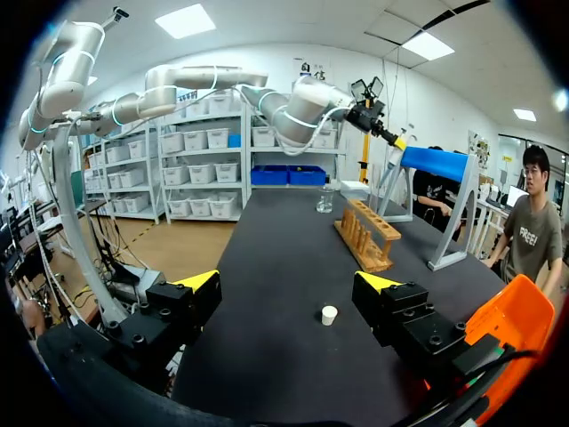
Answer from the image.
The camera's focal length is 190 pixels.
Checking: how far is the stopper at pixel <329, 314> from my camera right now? 22.6 centimeters.
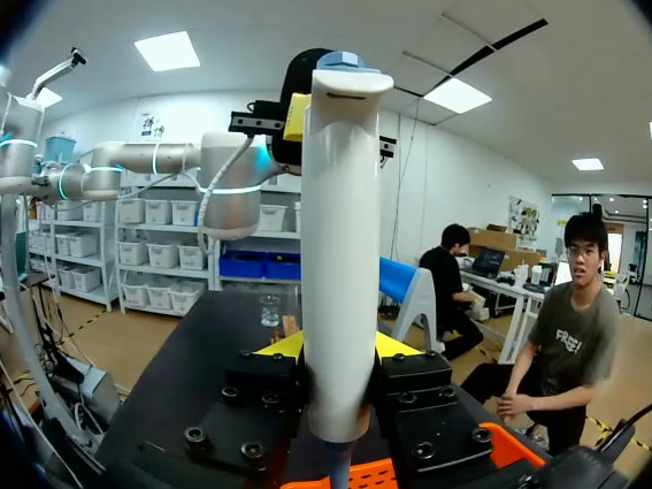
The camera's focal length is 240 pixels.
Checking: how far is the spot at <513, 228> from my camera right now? 349.6 centimeters.
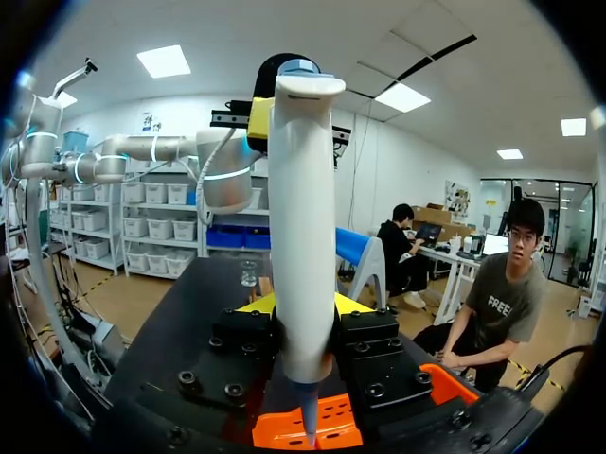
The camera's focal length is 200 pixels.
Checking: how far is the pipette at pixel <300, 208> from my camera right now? 7.2 centimeters.
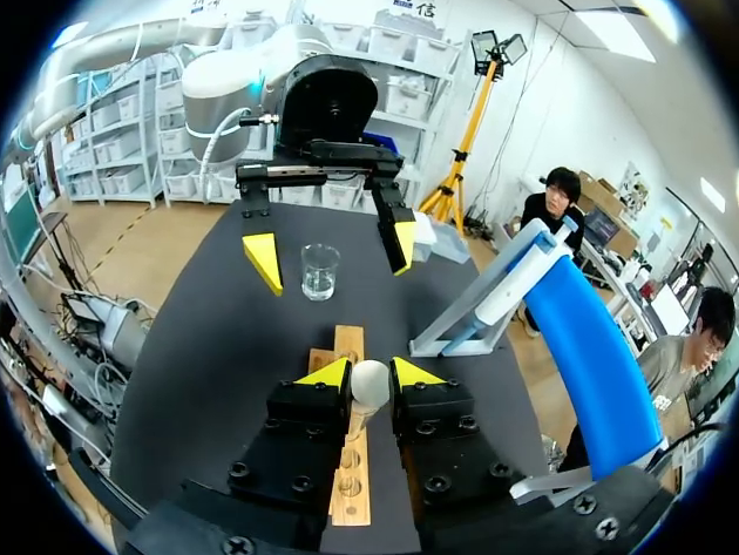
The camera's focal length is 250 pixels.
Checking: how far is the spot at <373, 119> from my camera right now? 189.5 centimeters.
